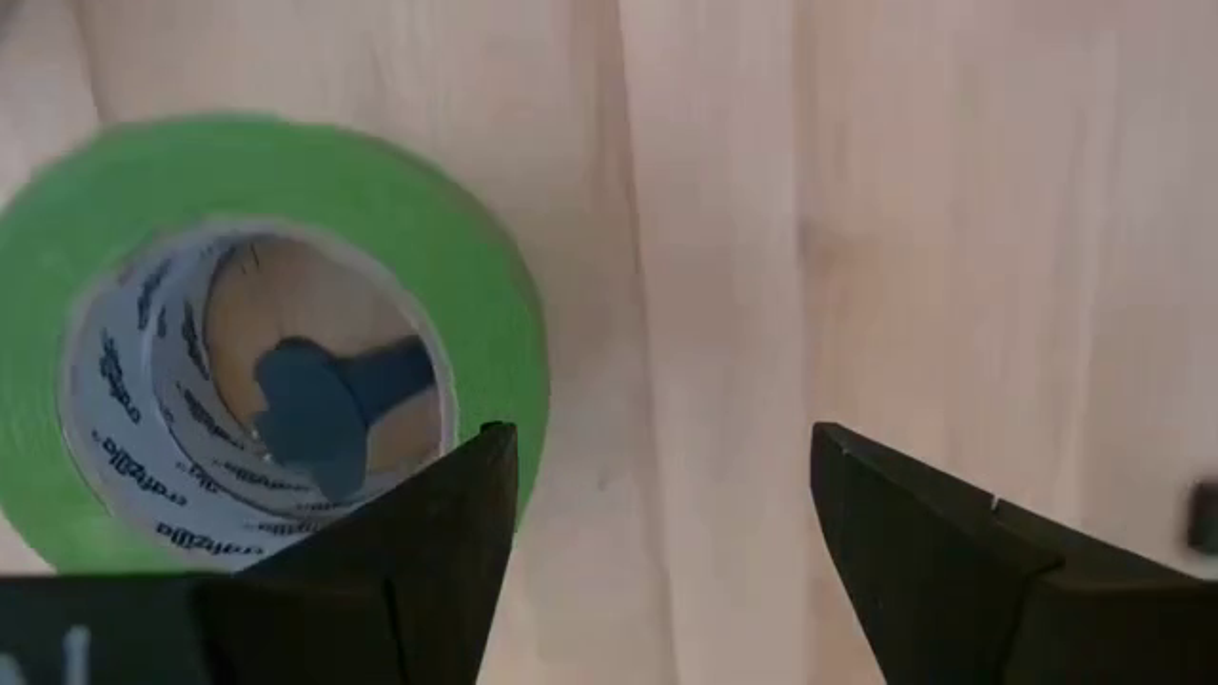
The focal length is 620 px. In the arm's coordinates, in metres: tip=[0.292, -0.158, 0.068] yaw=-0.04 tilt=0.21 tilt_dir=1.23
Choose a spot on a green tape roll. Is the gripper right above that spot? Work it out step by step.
Green tape roll: at (162, 174)
Going straight down, the gripper lands at: (632, 375)
Gap right in the picture: about -0.096 m
Gap up in the picture: about 0.052 m
Picture right, in the arm's axes = (cos(yaw), sin(yaw)) = (cos(-0.04), sin(-0.04)) = (0.999, -0.040)
Picture up, in the arm's axes = (-sin(yaw), cos(yaw)) = (0.040, 0.999)
Move = gap right * picture right + gap up * picture up = -0.096 * (0.999, -0.040) + 0.052 * (0.040, 0.999) = (-0.094, 0.056) m
Goal = tip + move = (0.292, -0.158) + (-0.094, 0.056) = (0.198, -0.102) m
Distance to move = sqrt((-0.094)^2 + 0.056^2) = 0.109 m
Lined up (within 0.02 m)? 0.109 >= 0.02, so no
